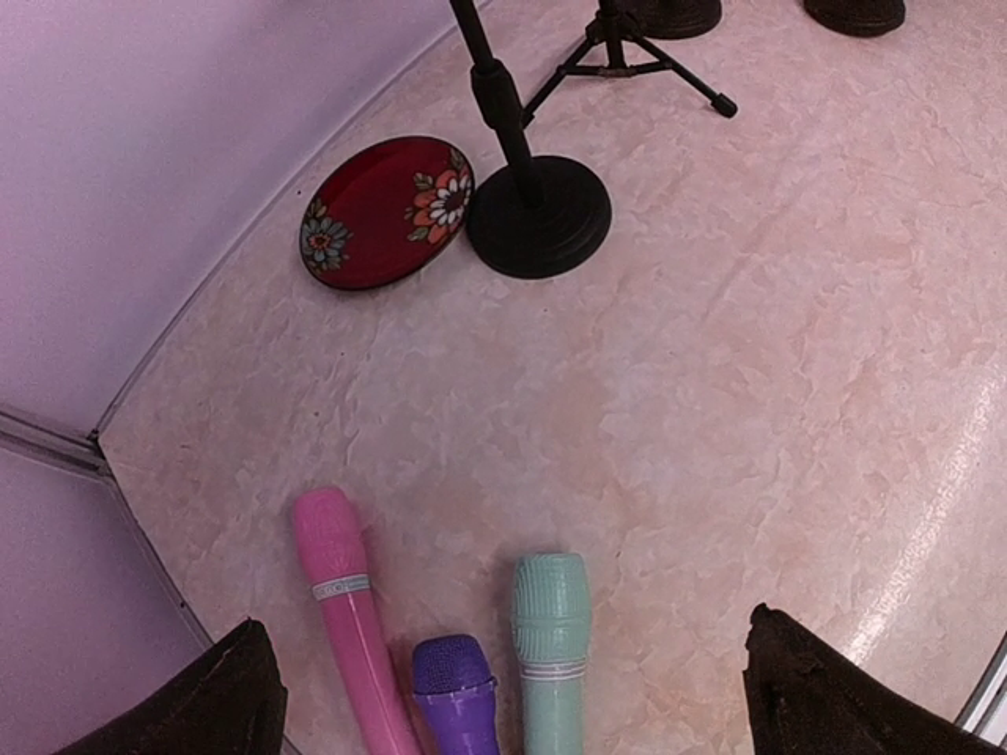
Not the length, the width: how wide is the red flowered plate? Use a full sentence.
The real-world width of the red flowered plate is close to 160 millimetres.
What is the Euclidean distance between the red flowered plate at (383, 216) and the black stand at (614, 27)? Use a full sentence.
A string stretched from the red flowered plate at (383, 216) to the black stand at (614, 27) would measure 251 millimetres.
